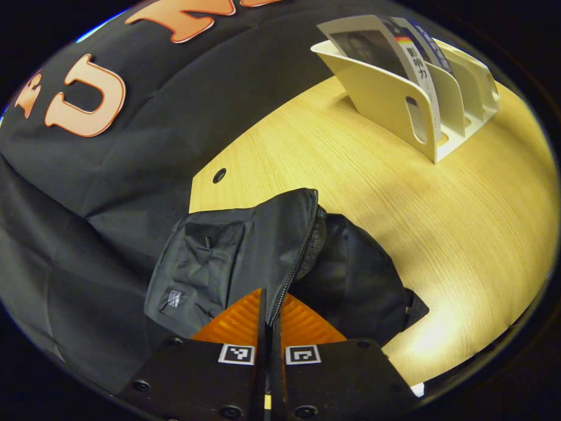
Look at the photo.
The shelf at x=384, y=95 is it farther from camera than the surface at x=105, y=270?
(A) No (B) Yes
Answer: A
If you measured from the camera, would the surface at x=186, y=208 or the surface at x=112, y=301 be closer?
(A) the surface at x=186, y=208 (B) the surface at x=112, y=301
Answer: B
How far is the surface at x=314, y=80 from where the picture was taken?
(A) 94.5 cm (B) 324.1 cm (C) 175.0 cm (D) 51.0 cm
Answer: D
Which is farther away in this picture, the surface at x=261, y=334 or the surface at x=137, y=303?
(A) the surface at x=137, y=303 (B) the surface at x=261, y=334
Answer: A
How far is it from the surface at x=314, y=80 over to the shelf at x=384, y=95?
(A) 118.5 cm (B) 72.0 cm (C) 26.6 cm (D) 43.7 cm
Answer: D
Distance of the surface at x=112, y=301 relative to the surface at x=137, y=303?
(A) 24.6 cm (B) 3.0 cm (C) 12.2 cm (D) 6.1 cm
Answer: C
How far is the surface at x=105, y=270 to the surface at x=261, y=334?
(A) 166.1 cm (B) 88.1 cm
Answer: B
